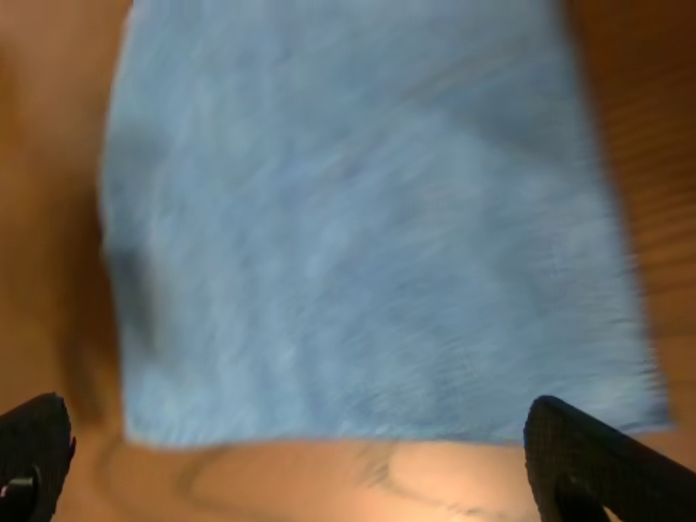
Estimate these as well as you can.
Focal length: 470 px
Prompt: How far does the blue cloth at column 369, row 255 sit from the gripper fingertips?
Response: Approximately 14.4 cm

